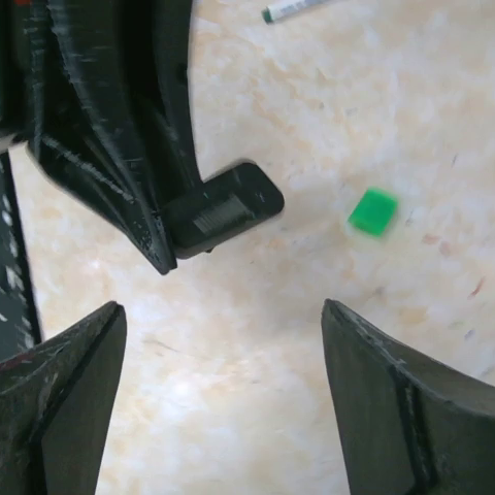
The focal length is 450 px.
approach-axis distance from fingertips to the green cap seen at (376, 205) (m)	0.158
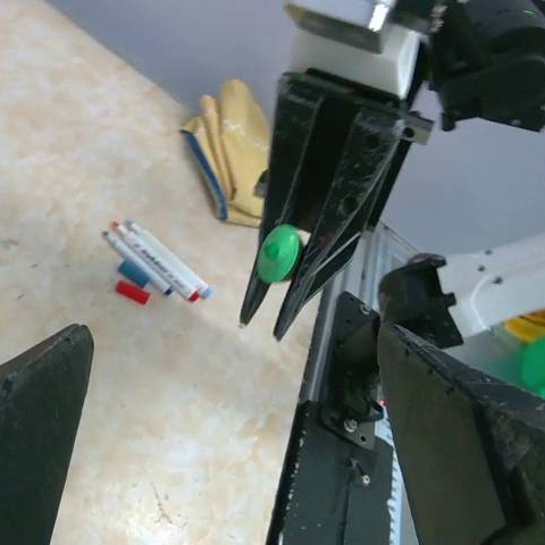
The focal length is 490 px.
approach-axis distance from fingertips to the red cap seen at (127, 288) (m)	0.197
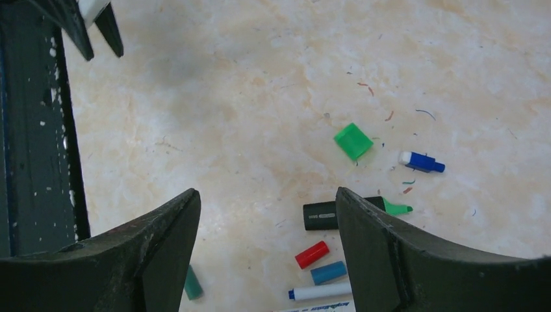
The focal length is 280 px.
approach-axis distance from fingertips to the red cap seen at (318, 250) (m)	0.018
